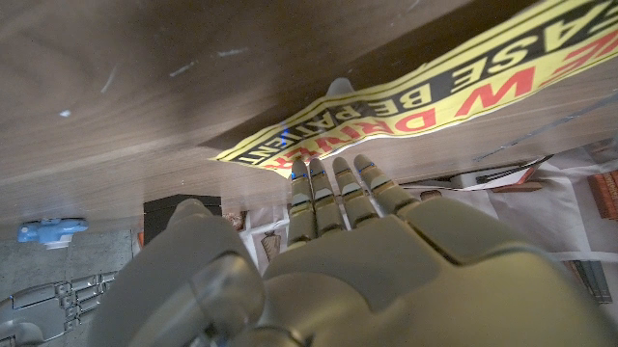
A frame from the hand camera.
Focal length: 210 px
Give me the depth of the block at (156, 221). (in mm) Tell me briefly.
343 mm, roughly.
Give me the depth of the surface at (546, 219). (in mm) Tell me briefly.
534 mm or so.
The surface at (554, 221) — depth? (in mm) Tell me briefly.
533 mm from the camera.
